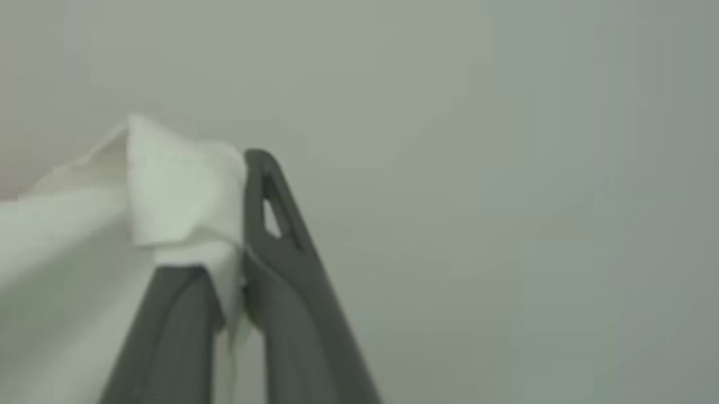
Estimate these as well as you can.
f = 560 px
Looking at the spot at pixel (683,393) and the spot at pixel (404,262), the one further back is the spot at pixel (683,393).
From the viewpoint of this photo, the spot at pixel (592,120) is 294 millimeters away.
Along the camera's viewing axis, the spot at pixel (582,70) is 281 millimeters out.
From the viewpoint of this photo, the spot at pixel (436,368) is 343 millimeters away.
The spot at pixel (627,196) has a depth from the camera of 315 millimeters.
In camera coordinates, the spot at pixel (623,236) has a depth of 325 millimeters.
